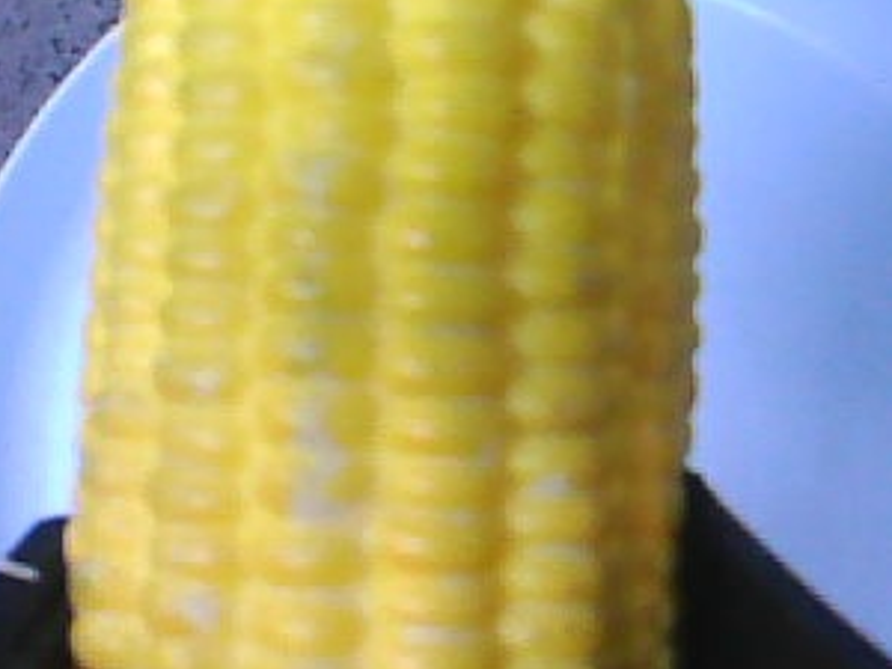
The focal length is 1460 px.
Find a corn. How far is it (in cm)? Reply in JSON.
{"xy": [393, 328], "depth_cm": 8.6}
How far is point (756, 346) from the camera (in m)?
0.219
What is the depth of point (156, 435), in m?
0.089
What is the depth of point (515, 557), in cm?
8.5
